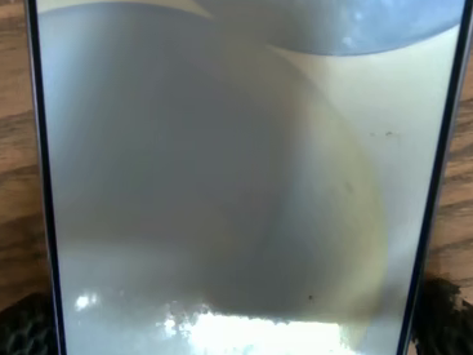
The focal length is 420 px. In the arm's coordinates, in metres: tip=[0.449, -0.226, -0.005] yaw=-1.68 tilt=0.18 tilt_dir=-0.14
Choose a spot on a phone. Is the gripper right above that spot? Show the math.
Phone: pixel (250, 56)
Going straight down, the gripper lands at: (219, 315)
Gap right in the picture ~ 0.005 m
Gap up in the picture ~ 0.057 m
Picture right, in the arm's axes = (cos(yaw), sin(yaw)) = (cos(-1.68), sin(-1.68)) = (-0.109, -0.994)
Picture up, in the arm's axes = (-sin(yaw), cos(yaw)) = (0.994, -0.109)
Move = gap right * picture right + gap up * picture up = 0.005 * (-0.109, -0.994) + 0.057 * (0.994, -0.109) = (0.056, -0.011) m
New position = tip + move = (0.449, -0.226) + (0.056, -0.011) = (0.505, -0.237) m
Length of the move = sqrt(0.056**2 + (-0.011)**2) = 0.057 m
Lined up (within 0.02 m)? 0.057 >= 0.02, so no
